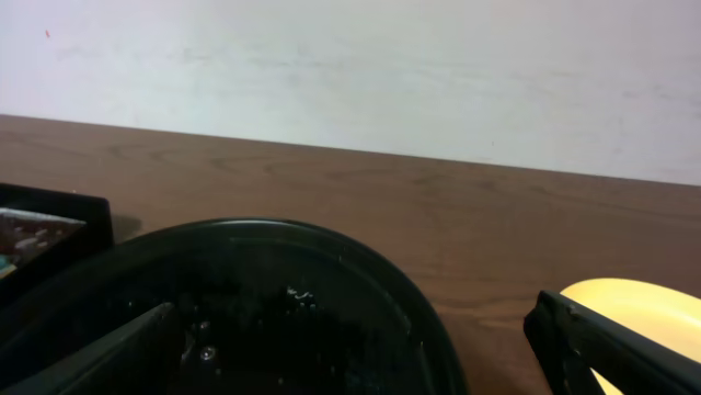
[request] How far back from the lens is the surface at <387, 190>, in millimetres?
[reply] About 511 mm.
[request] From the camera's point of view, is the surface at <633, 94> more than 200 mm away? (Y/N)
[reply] Y
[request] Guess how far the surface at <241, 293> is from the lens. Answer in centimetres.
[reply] Around 32.4 cm.
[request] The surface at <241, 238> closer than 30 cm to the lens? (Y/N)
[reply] N
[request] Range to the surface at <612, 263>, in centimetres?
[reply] The depth is 38.4 cm.
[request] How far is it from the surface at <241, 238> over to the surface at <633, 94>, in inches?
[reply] Close to 23.1 in.
